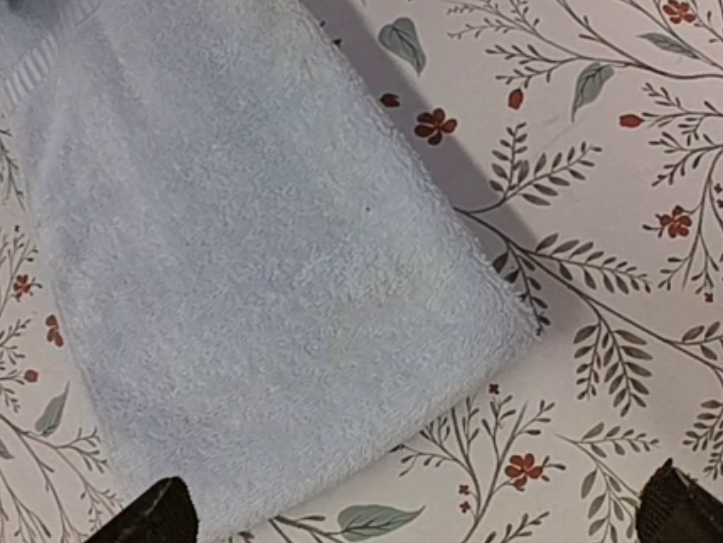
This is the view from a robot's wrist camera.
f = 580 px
### Tell me the distance from the viewpoint to the surface at 430,80.
a) 160 mm b) 354 mm c) 238 mm
c) 238 mm

### Tell me the distance from the viewpoint to the surface at 103,245.
a) 96 mm b) 153 mm c) 60 mm d) 244 mm
d) 244 mm

### Tell me the distance from the viewpoint to the surface at 717,356.
a) 359 mm b) 191 mm
b) 191 mm

### Tell me the distance from the viewpoint to the surface at 607,521.
a) 580 mm b) 188 mm c) 330 mm
b) 188 mm

### Tell me the distance from the viewpoint to the surface at 439,154.
a) 387 mm b) 230 mm c) 650 mm
b) 230 mm

### Tell me the distance from the viewpoint to the surface at 388,231.
a) 133 mm b) 213 mm
b) 213 mm

### Would you say the surface at 676,289 lies more than 84 mm from where the camera is?
a) Yes b) No
a) Yes

### What is the Euclidean distance between the surface at 717,356 and the surface at 439,154?
a) 139 mm b) 403 mm c) 237 mm
a) 139 mm

